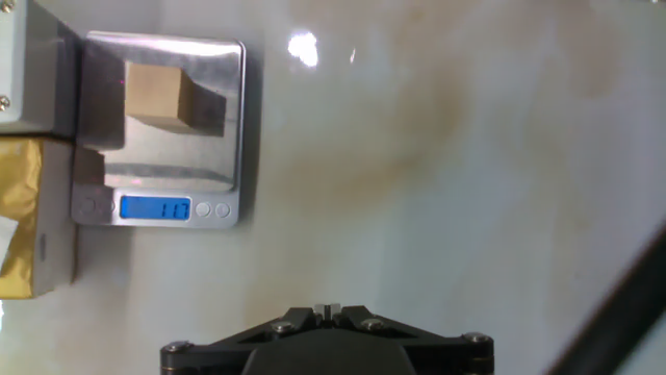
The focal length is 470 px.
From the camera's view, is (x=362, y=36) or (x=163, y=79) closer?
(x=163, y=79)

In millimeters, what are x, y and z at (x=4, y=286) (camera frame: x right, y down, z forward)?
(-177, 55, 252)

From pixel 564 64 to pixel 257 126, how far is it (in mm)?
225

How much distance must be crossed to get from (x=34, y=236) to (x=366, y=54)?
0.766 feet

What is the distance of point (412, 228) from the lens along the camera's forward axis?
327 mm

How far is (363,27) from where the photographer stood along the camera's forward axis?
33.3 cm

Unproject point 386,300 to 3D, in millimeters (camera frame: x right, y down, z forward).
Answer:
(35, 80, 322)

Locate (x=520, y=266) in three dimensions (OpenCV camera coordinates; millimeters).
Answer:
(129, 58, 331)

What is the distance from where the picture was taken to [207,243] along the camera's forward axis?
315 millimetres

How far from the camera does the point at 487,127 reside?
0.335m

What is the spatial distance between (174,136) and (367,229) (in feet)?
0.467

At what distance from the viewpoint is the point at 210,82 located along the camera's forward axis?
309 mm

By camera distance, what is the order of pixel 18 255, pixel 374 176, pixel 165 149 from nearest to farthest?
pixel 18 255 → pixel 165 149 → pixel 374 176

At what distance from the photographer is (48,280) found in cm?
27.4

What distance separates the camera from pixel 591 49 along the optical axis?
0.345m

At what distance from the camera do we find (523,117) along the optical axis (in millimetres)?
338

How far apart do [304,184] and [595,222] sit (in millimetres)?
209

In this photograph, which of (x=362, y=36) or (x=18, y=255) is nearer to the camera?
(x=18, y=255)

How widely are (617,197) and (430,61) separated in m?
0.166

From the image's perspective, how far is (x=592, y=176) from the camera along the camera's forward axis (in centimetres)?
33.9

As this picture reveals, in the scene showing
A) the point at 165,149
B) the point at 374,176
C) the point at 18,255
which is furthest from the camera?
the point at 374,176

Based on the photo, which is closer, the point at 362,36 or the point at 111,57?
the point at 111,57

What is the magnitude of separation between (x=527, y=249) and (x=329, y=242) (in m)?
0.139
